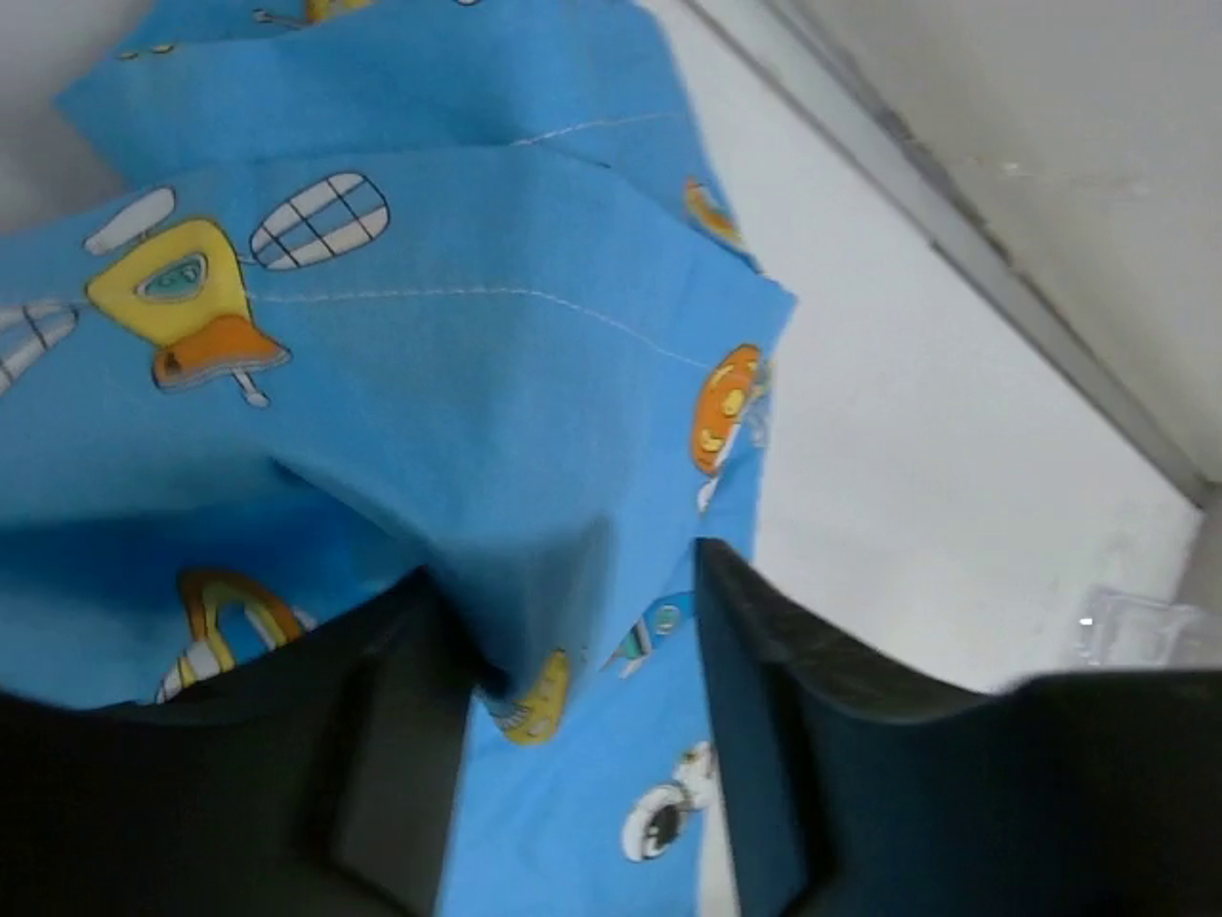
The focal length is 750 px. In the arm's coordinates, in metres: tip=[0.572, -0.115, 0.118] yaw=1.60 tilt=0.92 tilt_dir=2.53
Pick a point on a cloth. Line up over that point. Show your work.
Cloth: pixel (426, 300)
Spot straight below the gripper: (587, 550)
Error right in the picture: about -0.026 m
Error up in the picture: about 0.049 m
Picture right, in the arm's axes = (cos(yaw), sin(yaw)) = (cos(1.60), sin(1.60)) = (-0.029, 1.000)
Picture up, in the arm's axes = (-sin(yaw), cos(yaw)) = (-1.000, -0.029)
Move = error right * picture right + error up * picture up = -0.026 * (-0.029, 1.000) + 0.049 * (-1.000, -0.029) = (-0.048, -0.027) m
Goal = tip + move = (0.572, -0.115) + (-0.048, -0.027) = (0.524, -0.142) m
Distance to move = sqrt((-0.048)^2 + (-0.027)^2) = 0.055 m
Lined up before moving (within 0.02 m)? 0.055 >= 0.02, so no
